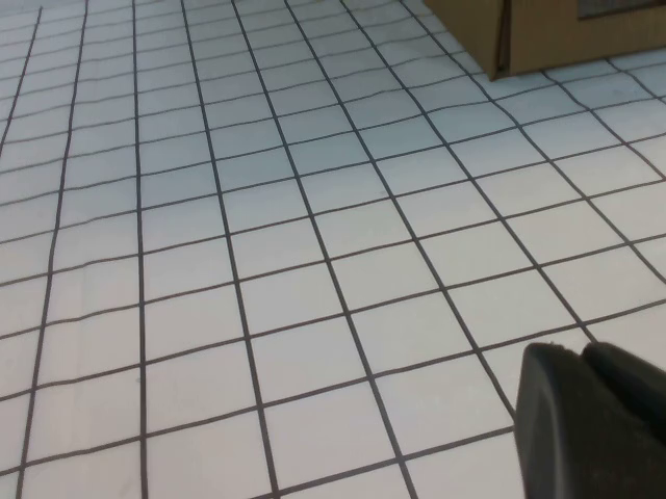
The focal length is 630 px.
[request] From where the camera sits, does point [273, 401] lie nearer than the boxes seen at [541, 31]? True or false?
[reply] true
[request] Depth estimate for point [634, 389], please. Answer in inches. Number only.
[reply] 3.7
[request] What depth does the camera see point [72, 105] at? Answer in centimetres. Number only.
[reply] 50.5
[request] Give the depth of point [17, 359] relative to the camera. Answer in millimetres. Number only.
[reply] 309
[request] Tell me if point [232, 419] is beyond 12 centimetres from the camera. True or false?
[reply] true
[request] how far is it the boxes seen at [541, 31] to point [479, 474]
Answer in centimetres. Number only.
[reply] 31.5
